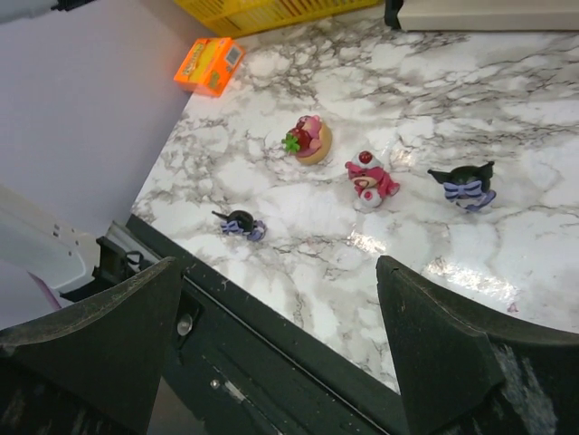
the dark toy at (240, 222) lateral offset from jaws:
left by 5.7 cm
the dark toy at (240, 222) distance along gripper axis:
20.1 cm
